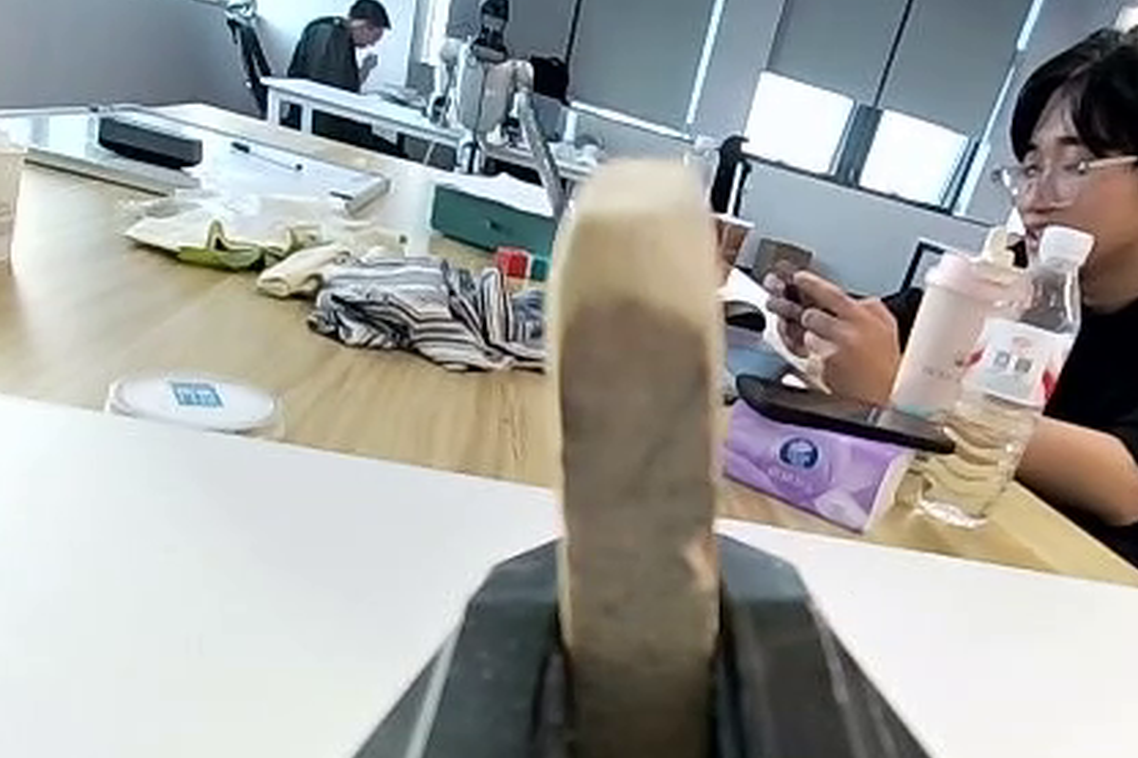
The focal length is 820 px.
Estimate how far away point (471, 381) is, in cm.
66.8
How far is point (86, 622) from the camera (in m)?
0.289
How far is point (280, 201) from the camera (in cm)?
89.7
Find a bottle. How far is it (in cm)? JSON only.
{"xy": [1019, 359], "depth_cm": 60.4}
